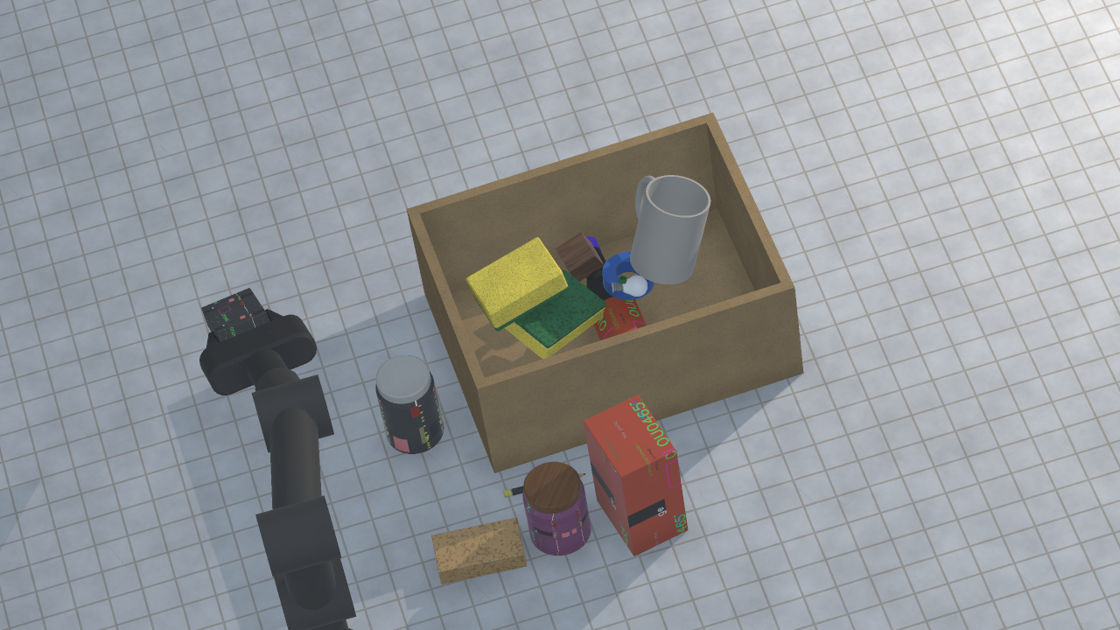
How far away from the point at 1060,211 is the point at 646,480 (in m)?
0.713

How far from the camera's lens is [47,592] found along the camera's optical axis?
4.974 metres

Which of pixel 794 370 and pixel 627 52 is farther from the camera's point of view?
pixel 627 52

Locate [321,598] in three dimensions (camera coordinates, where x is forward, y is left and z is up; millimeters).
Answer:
(4670, 270, -322)

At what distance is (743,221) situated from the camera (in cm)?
506.0

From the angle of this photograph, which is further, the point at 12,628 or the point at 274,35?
the point at 274,35

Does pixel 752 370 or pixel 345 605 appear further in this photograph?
pixel 752 370

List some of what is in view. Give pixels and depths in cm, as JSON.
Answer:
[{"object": "jar", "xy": [409, 404], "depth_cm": 496.4}]

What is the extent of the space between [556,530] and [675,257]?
0.382 m

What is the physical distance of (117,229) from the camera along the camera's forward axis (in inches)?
209.42

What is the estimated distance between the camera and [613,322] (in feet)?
16.596

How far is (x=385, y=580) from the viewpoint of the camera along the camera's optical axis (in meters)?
4.932

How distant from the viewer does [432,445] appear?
5.037 meters

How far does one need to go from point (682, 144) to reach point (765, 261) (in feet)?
0.701

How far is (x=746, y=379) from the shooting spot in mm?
5029

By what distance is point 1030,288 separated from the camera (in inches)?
200.74

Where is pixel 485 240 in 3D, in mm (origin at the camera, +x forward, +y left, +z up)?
(5134, 93, 93)

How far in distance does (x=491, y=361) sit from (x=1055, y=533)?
742mm
